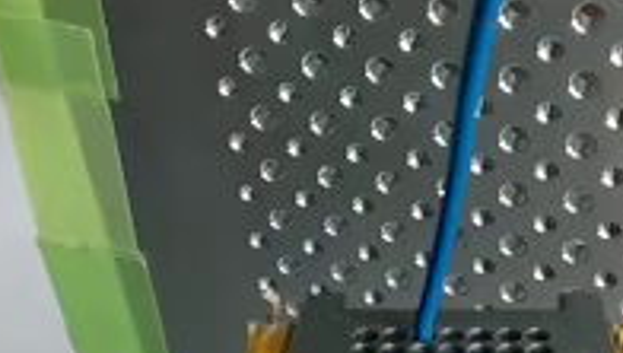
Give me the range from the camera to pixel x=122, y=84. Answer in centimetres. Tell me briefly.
Along the camera's viewing axis, pixel x=122, y=84 is 31.9 cm out.

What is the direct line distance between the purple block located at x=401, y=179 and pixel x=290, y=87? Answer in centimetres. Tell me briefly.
No purple block in view, so I can't say.

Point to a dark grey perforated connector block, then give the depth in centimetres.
x=452, y=351, 11.8 cm

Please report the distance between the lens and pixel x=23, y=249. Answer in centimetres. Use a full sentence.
From the look of it, pixel x=23, y=249 is 38.2 cm from the camera.

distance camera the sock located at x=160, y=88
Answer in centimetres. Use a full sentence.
I'd need a view that shows the sock, and this one doesn't.

